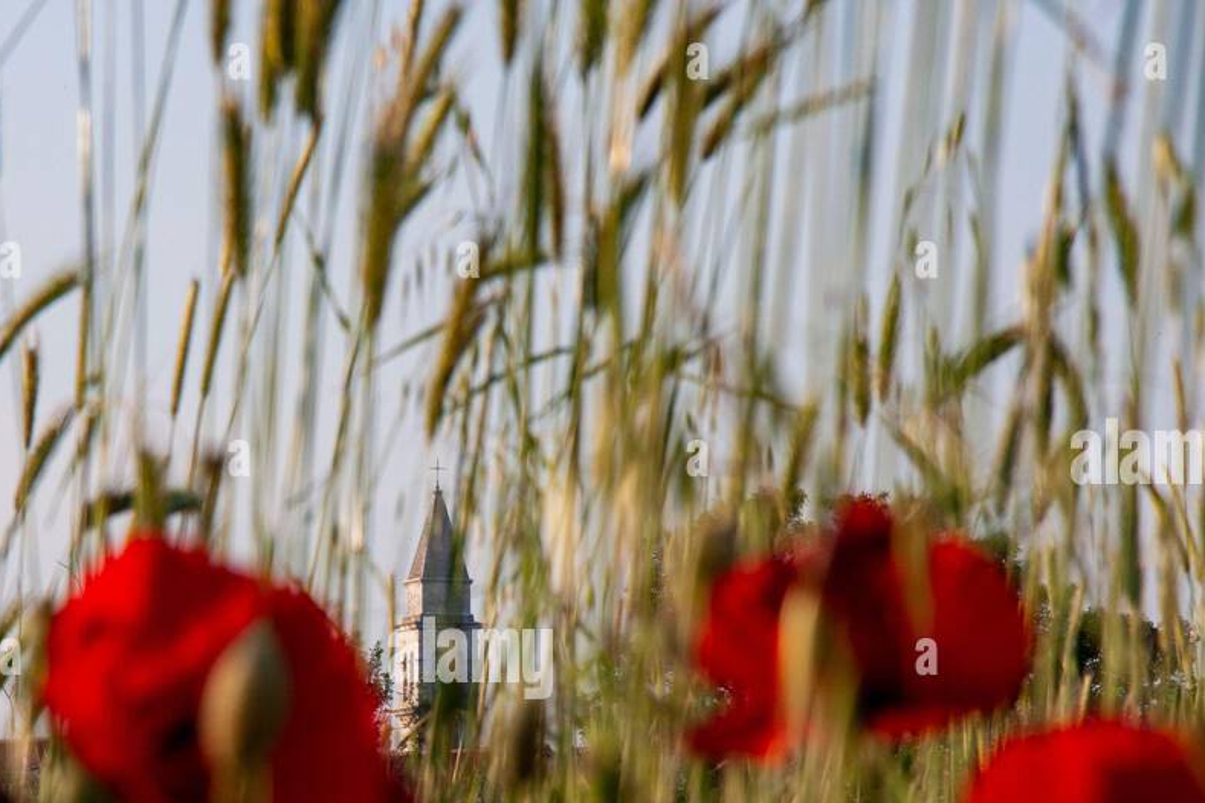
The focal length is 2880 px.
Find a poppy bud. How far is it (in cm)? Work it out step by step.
Location: (245, 701)
Edge pixels: (226, 770), (264, 622)
Apparent span = √((264 - 226)² + (770 - 622)²) = 153 px
Physical span ≈ 2.0 cm
Distance = focal length × physical span / apparent span = 2880 × 2.0 / 153 = 37.6 cm
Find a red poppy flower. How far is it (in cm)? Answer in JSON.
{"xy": [155, 724], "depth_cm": 44.1}
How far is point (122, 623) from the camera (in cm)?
44.5
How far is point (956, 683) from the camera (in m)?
0.50
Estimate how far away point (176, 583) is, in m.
0.45
